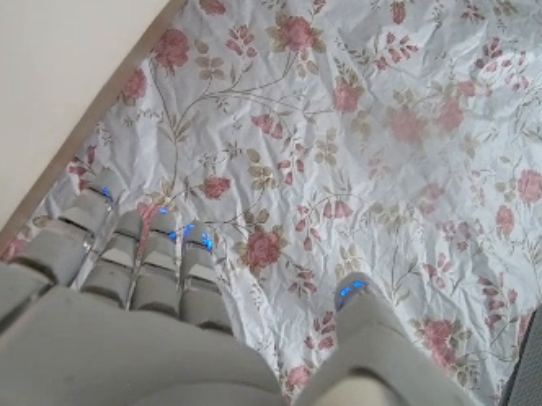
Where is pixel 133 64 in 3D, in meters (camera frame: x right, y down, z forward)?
(-0.200, -0.184, 0.512)

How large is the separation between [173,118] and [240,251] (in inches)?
8.79

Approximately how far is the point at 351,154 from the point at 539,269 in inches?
18.00

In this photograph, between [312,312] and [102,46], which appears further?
[312,312]

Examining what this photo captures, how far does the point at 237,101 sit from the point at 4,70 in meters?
0.409

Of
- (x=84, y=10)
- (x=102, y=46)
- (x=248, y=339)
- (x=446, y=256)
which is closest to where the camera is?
(x=84, y=10)

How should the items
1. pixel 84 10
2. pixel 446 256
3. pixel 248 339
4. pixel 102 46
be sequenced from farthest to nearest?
pixel 446 256 > pixel 248 339 > pixel 102 46 > pixel 84 10

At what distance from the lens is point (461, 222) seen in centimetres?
71.9

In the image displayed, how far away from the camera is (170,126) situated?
56.5 centimetres

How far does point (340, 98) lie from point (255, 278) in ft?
1.050

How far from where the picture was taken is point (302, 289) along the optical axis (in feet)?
1.995

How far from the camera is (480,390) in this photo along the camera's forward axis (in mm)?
717

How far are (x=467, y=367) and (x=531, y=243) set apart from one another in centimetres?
26.8

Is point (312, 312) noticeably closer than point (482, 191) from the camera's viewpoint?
Yes

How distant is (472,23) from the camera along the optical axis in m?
0.772

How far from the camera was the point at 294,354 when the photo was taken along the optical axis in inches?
23.44

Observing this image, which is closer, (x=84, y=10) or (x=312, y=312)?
(x=84, y=10)

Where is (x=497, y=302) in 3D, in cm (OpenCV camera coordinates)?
(40.1, 17.0, 72.6)

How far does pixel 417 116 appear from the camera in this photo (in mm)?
702

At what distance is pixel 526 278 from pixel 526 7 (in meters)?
0.491

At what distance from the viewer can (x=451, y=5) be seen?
2.488 feet

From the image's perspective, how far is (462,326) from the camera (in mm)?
709

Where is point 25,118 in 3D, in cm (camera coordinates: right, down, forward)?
(-19.5, -6.2, 26.6)
